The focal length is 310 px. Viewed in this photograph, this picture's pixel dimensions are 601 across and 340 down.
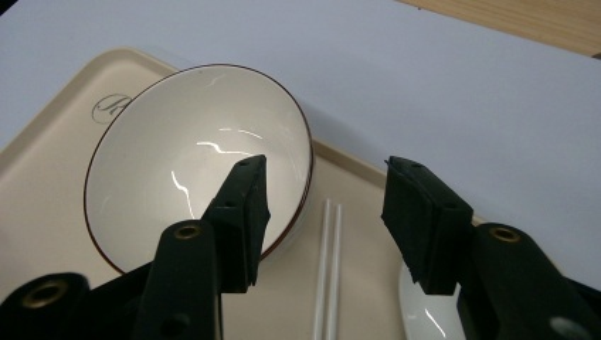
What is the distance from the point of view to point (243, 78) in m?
0.167

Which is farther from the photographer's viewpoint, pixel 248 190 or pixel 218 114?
pixel 218 114

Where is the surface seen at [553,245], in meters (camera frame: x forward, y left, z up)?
(0.165, -0.137, -0.041)

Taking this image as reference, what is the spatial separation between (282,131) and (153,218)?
89mm

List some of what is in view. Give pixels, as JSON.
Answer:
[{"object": "white bowl", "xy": [192, 176]}]

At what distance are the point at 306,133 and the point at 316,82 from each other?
103 millimetres

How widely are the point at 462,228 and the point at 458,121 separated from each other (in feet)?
0.498

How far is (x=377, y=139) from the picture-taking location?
207 millimetres

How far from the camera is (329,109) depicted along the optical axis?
222mm

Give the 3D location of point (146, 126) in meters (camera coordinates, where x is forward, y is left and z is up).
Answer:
(0.174, 0.087, 0.024)

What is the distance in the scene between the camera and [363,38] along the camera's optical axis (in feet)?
0.790

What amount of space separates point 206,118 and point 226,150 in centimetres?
2.3

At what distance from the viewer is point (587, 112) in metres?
0.189

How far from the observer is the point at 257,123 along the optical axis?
18.4 centimetres

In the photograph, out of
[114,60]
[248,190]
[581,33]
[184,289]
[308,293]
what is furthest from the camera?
[114,60]

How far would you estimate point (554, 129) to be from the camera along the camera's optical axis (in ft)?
0.618

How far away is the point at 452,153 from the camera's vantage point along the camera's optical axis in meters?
0.194

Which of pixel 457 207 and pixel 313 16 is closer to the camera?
pixel 457 207
